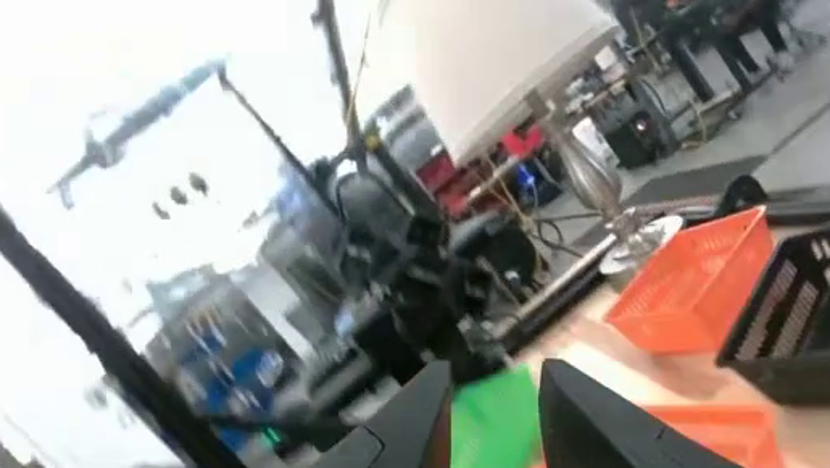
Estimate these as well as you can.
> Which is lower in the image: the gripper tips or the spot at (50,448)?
In the image, the spot at (50,448) appears lower than the gripper tips.
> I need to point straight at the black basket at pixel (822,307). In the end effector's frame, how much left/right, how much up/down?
In the end effector's frame, pointing the fingers straight at the black basket at pixel (822,307) calls for a shift of 28 cm to the right and 10 cm down.
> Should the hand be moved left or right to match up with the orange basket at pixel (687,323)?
Should be right.
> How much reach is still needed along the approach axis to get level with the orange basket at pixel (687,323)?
About 33 cm.
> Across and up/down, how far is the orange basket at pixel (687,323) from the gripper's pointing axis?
Go 20 cm to the right and 13 cm down.
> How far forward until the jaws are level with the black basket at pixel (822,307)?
28 cm along the approach axis.
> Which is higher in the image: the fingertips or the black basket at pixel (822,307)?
In the image, the black basket at pixel (822,307) appears higher than the fingertips.
